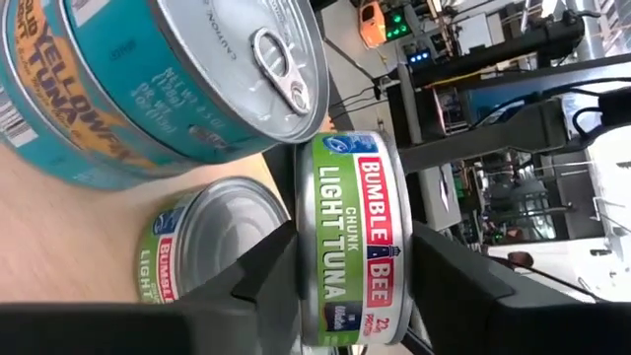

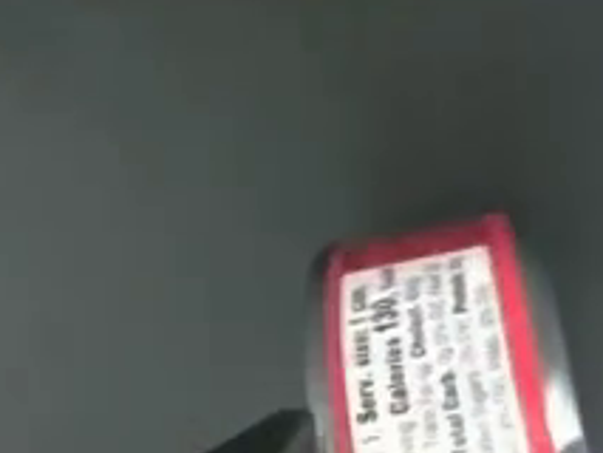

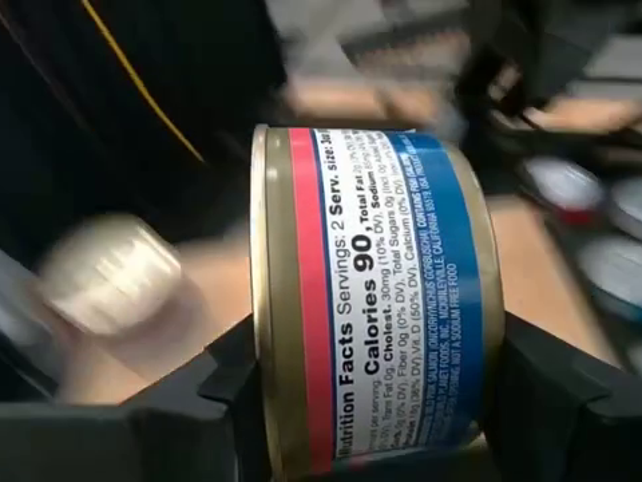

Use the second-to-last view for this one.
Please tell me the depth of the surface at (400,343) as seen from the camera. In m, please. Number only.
0.111
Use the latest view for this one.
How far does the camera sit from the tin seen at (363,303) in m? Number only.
0.077
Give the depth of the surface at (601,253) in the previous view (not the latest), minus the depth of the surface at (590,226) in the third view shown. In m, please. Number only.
-0.356
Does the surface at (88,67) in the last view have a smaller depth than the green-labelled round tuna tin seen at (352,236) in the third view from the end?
No.
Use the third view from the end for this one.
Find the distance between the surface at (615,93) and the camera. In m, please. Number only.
0.410
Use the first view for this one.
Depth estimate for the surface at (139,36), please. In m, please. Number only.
0.078
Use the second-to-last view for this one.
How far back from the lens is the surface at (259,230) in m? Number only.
0.193
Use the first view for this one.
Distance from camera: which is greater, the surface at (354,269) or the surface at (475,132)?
surface at (475,132)
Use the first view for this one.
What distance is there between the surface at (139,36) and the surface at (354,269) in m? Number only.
0.081
